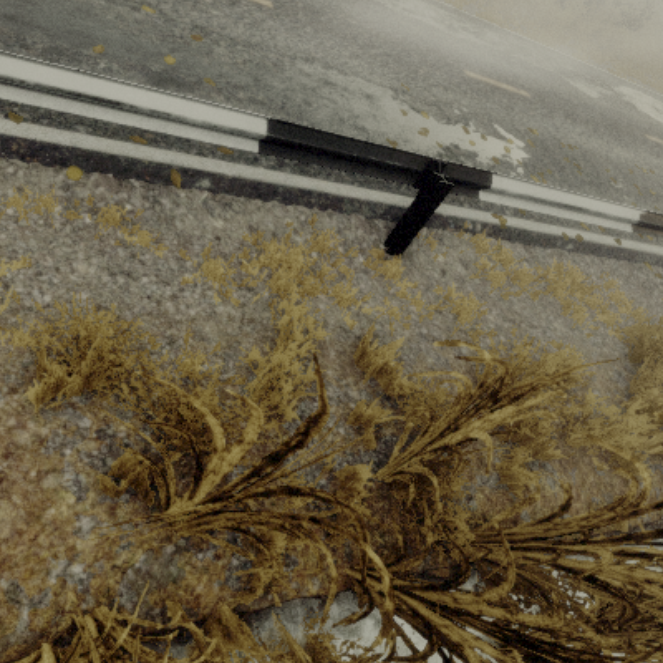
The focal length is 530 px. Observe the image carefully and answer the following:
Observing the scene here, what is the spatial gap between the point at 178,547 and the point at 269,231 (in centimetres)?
300

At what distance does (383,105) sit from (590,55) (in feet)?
39.8

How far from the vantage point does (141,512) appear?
2821 mm

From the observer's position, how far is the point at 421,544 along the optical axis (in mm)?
3708

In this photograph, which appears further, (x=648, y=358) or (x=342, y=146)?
(x=648, y=358)

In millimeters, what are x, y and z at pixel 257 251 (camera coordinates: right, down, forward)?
(-672, -684, 4707)

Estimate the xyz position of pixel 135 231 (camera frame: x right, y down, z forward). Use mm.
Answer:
(-1560, -774, 4120)

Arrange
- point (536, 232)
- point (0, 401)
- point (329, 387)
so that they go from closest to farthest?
point (0, 401) → point (329, 387) → point (536, 232)

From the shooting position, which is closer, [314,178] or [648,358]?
[314,178]

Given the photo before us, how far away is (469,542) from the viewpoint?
3533 mm

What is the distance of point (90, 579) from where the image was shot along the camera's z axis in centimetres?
253

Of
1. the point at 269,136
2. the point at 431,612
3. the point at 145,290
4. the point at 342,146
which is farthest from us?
the point at 342,146

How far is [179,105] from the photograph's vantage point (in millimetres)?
3967

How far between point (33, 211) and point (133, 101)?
3.53ft

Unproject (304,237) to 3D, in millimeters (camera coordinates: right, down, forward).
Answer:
(-287, -855, 5105)

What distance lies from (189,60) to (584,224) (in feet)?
18.4

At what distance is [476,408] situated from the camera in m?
3.04

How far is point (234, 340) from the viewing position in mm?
3932

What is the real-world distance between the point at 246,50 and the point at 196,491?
572 cm

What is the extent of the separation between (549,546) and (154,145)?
4.34 m

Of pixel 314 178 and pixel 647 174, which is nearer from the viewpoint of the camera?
pixel 314 178

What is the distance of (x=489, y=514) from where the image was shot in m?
4.13

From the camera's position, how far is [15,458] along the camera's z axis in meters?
2.67
